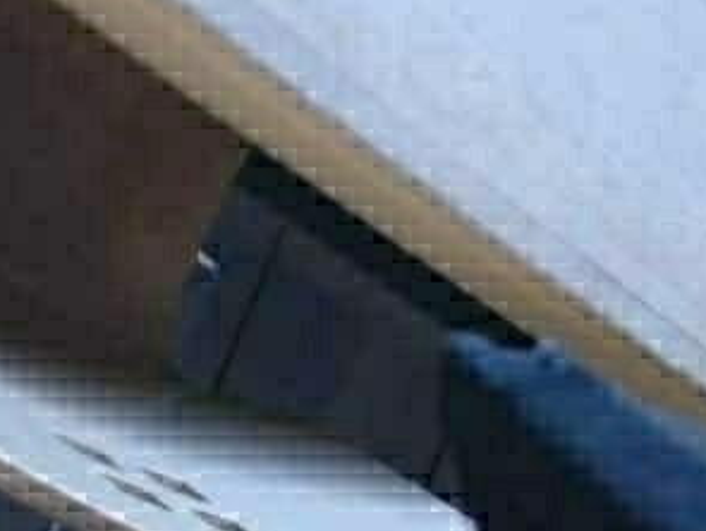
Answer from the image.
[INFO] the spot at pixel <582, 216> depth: 25.9 inches
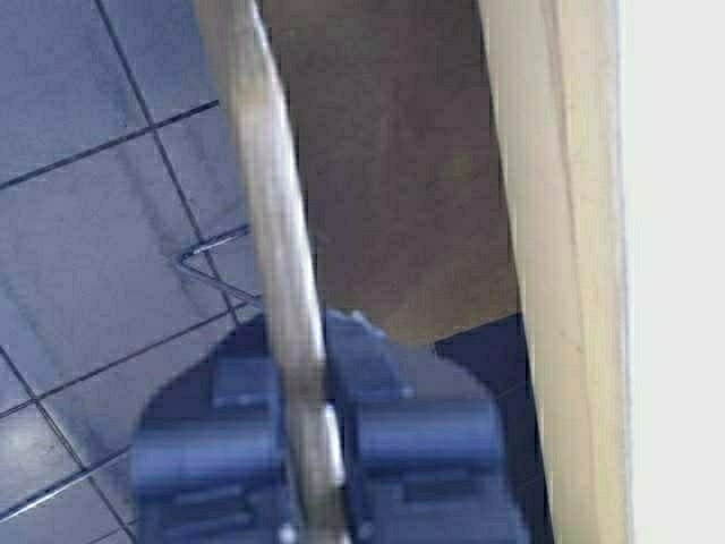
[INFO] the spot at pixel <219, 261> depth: 36.3 inches
